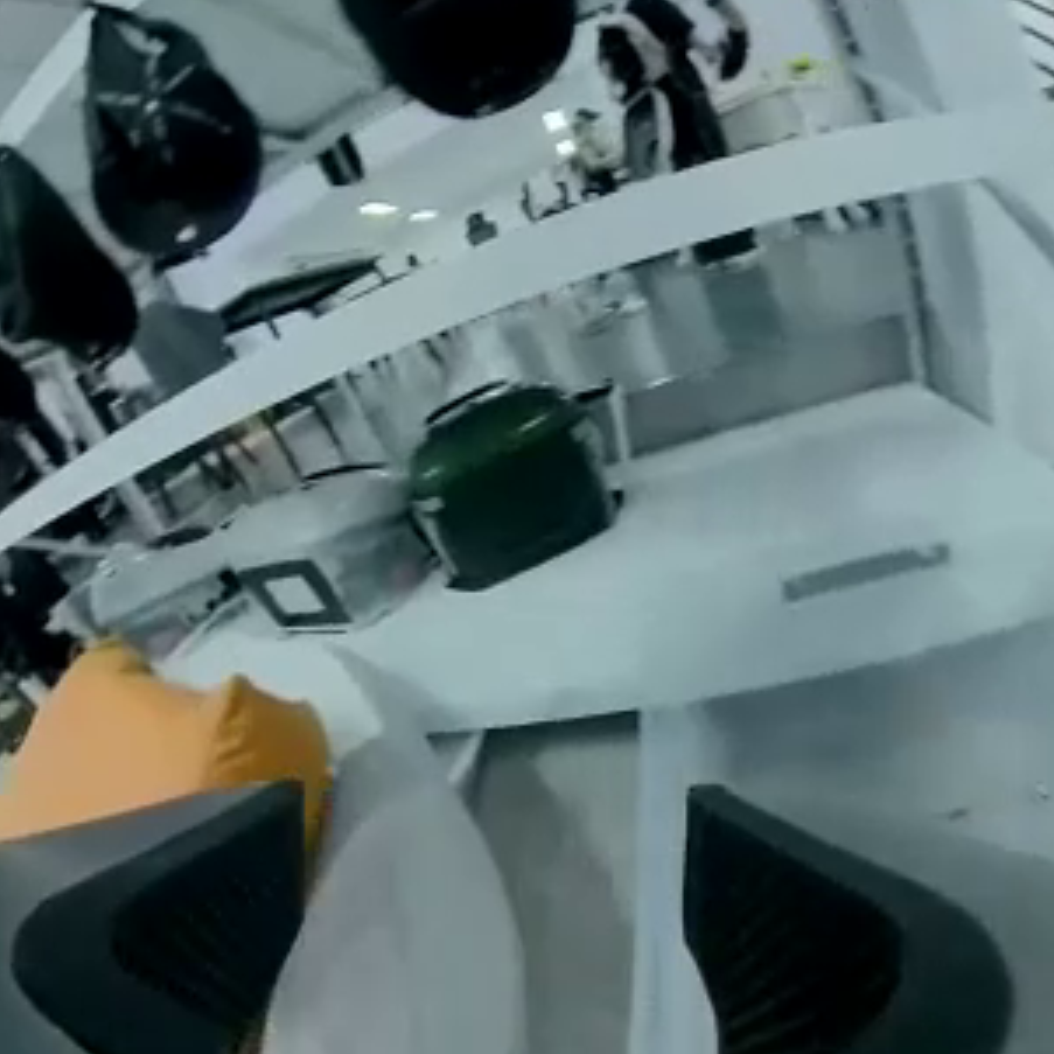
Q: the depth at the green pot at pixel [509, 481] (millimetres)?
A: 761 mm
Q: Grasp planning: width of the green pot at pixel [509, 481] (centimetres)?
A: 28.4 cm
